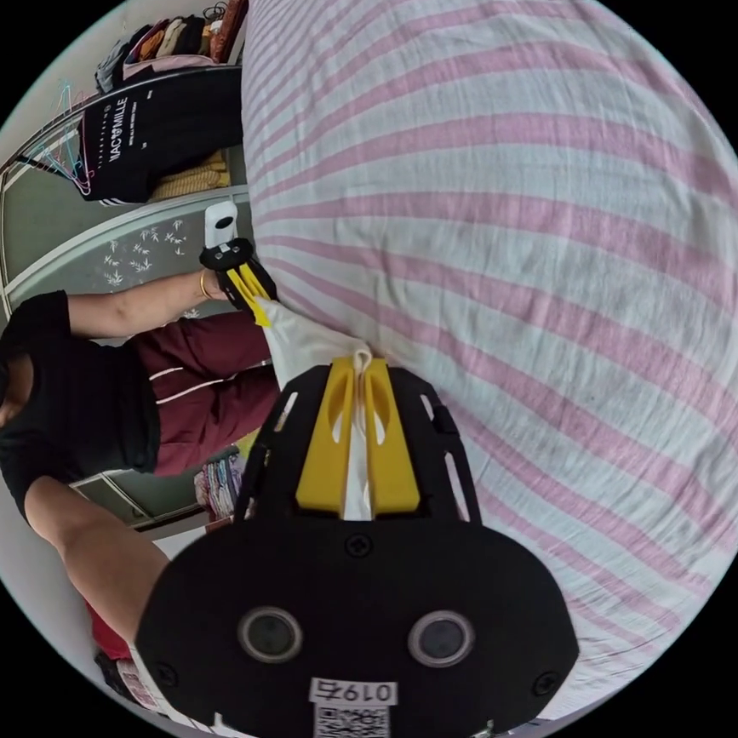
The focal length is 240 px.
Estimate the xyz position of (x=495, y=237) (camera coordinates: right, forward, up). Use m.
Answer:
(0.053, 0.082, 0.054)

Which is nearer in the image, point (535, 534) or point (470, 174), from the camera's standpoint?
point (470, 174)

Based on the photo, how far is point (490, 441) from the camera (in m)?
0.119

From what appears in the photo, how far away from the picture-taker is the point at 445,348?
0.128 meters

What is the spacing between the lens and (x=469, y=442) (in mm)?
132

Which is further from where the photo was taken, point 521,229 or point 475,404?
point 475,404

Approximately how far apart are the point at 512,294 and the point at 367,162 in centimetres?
12.0

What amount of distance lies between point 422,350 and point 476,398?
0.143ft

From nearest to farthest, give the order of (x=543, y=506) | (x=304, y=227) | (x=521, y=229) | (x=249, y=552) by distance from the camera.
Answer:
(x=249, y=552) → (x=521, y=229) → (x=543, y=506) → (x=304, y=227)

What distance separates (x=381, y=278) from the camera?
152 mm

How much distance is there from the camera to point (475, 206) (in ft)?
0.272

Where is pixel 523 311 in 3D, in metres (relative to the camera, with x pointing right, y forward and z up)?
(0.064, 0.085, 0.023)

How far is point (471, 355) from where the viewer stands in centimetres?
11.5

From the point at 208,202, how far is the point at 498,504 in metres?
1.872

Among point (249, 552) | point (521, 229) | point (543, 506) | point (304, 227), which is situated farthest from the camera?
point (304, 227)

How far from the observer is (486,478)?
0.419 ft

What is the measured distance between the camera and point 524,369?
0.092 meters

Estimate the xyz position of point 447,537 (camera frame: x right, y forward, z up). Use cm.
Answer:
(1.9, 4.7, -4.0)

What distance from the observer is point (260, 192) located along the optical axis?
29.7 cm

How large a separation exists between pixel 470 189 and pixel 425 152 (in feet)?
0.108

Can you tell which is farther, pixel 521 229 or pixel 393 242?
pixel 393 242

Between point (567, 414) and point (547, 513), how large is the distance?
0.062 meters

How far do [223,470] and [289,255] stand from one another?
2.347 meters
